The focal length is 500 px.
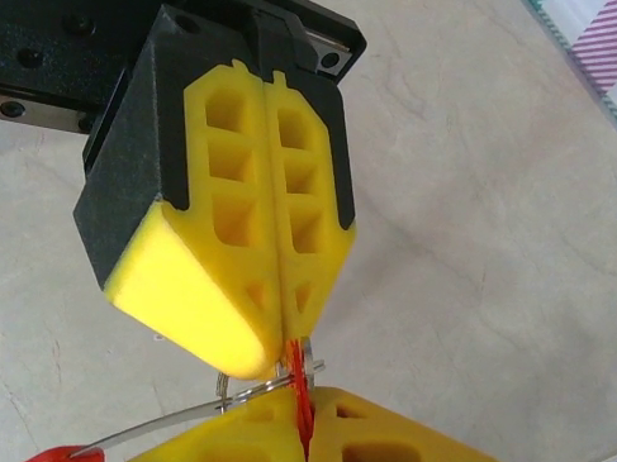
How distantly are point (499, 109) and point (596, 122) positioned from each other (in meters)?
0.12

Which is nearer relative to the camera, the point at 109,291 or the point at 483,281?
the point at 109,291

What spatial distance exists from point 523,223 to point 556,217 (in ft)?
0.14

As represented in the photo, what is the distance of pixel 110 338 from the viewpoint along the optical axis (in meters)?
0.36

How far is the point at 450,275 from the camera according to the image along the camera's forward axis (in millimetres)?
444

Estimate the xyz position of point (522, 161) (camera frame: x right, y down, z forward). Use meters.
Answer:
(0.229, -0.075, 0.536)

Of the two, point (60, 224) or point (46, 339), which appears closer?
point (46, 339)

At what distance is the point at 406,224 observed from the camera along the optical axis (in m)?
0.47

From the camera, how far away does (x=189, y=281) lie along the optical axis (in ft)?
0.31

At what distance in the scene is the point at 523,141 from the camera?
552 millimetres

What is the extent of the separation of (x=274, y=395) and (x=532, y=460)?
36.2cm

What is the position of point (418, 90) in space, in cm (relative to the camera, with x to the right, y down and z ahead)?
(12.4, -15.9, 56.5)

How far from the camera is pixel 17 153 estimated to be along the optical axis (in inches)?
16.90

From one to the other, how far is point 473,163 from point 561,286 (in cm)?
14.9

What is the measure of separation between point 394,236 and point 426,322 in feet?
0.28

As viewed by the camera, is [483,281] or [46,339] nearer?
[46,339]

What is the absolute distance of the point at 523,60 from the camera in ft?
2.08

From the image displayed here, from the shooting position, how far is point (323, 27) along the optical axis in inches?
5.96

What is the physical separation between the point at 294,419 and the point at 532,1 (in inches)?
32.34

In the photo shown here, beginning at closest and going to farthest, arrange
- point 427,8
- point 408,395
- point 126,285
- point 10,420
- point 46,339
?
point 126,285
point 10,420
point 46,339
point 408,395
point 427,8

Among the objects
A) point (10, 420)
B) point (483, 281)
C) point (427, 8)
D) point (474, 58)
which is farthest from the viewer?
point (427, 8)

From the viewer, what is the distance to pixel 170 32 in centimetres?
10.4

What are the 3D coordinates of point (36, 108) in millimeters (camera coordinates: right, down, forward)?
(-73, -33, 131)
